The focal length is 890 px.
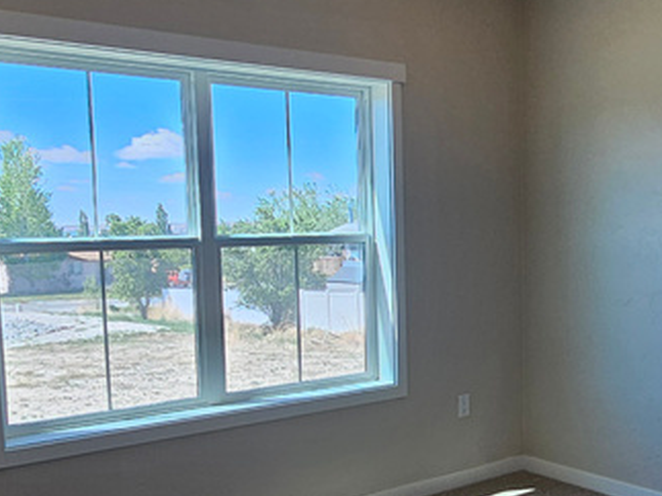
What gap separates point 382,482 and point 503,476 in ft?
2.35

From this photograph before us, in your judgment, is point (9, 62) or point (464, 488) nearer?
point (9, 62)

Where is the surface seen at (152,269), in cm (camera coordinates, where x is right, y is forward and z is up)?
(-65, 346, -9)

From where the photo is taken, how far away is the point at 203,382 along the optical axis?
3572 millimetres

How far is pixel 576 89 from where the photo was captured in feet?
13.3

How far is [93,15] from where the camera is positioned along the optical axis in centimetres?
321

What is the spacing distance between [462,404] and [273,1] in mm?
1968

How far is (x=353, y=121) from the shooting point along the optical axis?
13.1ft

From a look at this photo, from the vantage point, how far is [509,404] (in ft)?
14.2

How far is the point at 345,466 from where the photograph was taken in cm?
381

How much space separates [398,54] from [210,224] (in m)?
1.10

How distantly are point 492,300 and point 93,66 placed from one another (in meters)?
2.04

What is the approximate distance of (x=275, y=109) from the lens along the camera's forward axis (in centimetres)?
376

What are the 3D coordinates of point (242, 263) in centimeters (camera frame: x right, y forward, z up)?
(-34, 369, -7)

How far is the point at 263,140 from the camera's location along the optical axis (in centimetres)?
374

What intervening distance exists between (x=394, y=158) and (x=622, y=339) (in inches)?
50.9

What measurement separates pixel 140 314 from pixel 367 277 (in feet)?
3.43

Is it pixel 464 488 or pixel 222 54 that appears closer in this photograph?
pixel 222 54

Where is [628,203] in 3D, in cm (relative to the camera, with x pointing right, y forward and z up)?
(131, 380, 19)

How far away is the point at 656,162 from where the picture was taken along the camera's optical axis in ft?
12.0
